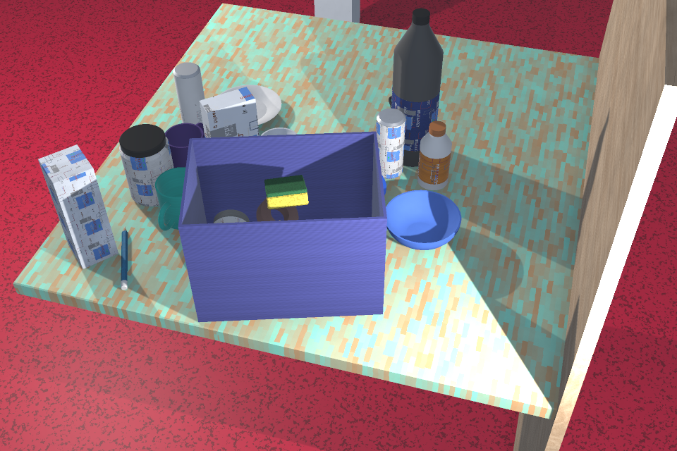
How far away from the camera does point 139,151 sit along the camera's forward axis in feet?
4.690

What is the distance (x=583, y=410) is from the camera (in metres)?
2.262

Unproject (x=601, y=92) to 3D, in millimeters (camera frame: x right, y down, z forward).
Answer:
(506, -256, 1583)

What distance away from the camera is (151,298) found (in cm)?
136.9

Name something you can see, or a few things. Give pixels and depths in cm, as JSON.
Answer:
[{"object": "bowl", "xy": [422, 219], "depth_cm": 148.6}, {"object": "box", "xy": [79, 205], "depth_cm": 132.8}]

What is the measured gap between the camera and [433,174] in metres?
1.519

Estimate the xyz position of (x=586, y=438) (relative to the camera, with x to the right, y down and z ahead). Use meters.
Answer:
(0.664, 0.571, 2.201)

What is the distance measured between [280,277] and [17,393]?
139.4cm

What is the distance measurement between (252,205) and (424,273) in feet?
1.044

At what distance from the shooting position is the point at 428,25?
1.412 metres

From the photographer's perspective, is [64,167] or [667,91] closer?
[667,91]

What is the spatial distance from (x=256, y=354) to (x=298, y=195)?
4.119 feet

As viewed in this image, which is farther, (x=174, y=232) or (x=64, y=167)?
(x=174, y=232)

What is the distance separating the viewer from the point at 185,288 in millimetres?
1383

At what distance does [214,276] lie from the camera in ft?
4.119

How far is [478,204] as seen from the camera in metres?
1.519

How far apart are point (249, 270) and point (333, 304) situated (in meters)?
0.153

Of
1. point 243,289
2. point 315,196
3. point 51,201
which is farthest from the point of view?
point 51,201
